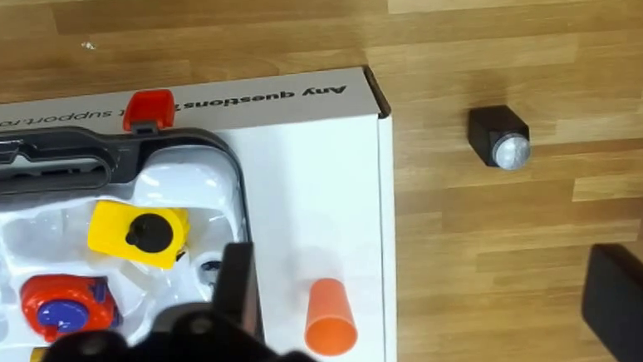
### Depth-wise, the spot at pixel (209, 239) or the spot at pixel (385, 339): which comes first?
The spot at pixel (209, 239).

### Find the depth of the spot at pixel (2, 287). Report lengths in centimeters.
About 42.4 centimetres.

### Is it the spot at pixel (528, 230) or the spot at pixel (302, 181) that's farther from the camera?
The spot at pixel (528, 230).

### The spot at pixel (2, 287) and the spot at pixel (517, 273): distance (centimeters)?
About 48.8 centimetres.

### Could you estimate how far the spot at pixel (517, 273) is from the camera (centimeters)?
About 65.0 centimetres.

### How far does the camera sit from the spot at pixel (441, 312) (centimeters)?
About 66.6 centimetres.

